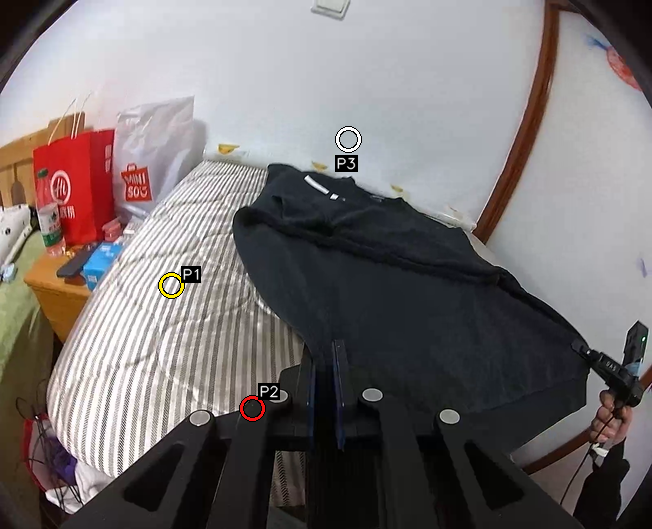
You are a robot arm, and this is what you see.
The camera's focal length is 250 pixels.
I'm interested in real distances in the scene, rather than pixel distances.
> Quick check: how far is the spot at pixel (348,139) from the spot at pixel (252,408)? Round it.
0.68 m
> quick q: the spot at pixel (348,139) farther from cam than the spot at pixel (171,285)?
Yes
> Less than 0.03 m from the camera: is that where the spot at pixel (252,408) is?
No
